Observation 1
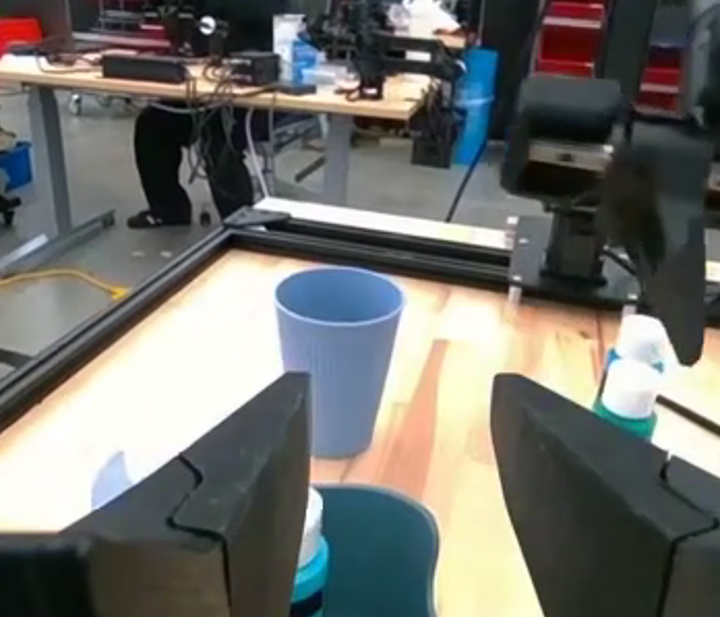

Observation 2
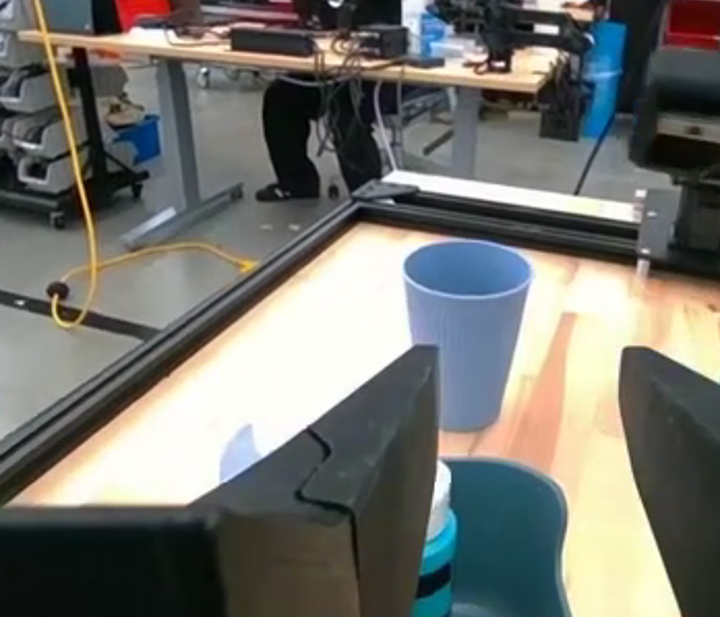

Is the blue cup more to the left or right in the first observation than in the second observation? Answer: left
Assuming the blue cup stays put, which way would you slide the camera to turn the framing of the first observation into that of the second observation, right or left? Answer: left
